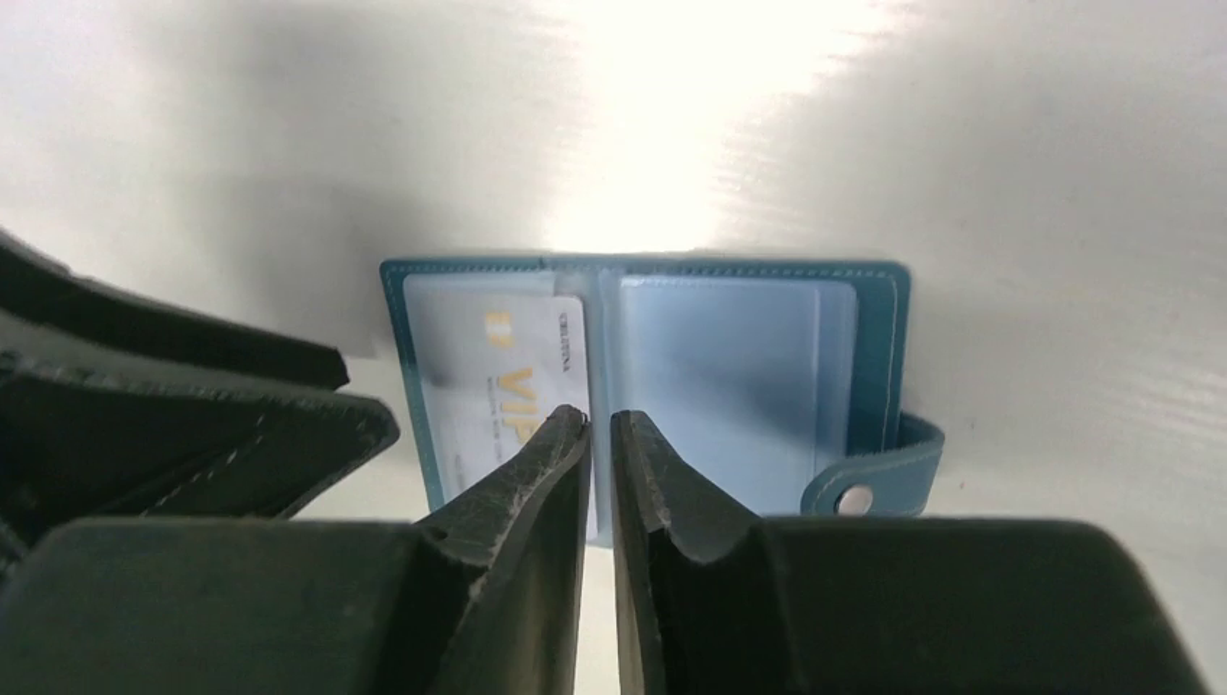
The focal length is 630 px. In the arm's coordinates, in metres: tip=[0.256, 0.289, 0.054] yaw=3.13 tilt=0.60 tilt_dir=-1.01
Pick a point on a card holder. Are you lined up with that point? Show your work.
Card holder: pixel (747, 348)
Where the gripper would land if lowered straight down: (646, 361)
Error right in the picture: about 0.029 m
Error up in the picture: about 0.008 m
Picture right, in the arm's axes = (cos(yaw), sin(yaw)) = (cos(3.13), sin(3.13)) = (-1.000, 0.012)
Picture up, in the arm's axes = (-sin(yaw), cos(yaw)) = (-0.012, -1.000)
Move = error right * picture right + error up * picture up = 0.029 * (-1.000, 0.012) + 0.008 * (-0.012, -1.000) = (-0.029, -0.008) m
New position = tip + move = (0.256, 0.289) + (-0.029, -0.008) = (0.227, 0.281) m
Distance to move = sqrt((-0.029)^2 + (-0.008)^2) = 0.030 m
Lined up (within 0.02 m)? 0.030 >= 0.02, so no
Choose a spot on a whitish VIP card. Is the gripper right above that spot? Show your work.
Whitish VIP card: pixel (499, 343)
Where the gripper would land if lowered straight down: (646, 361)
Error right in the picture: about -0.047 m
Error up in the picture: about -0.001 m
Picture right, in the arm's axes = (cos(yaw), sin(yaw)) = (cos(3.13), sin(3.13)) = (-1.000, 0.012)
Picture up, in the arm's axes = (-sin(yaw), cos(yaw)) = (-0.012, -1.000)
Move = error right * picture right + error up * picture up = -0.047 * (-1.000, 0.012) + (-0.001) * (-0.012, -1.000) = (0.047, 0.000) m
New position = tip + move = (0.256, 0.289) + (0.047, 0.000) = (0.303, 0.289) m
Distance to move = sqrt(0.047^2 + 0.000^2) = 0.047 m
Lined up (within 0.02 m)? 0.047 >= 0.02, so no
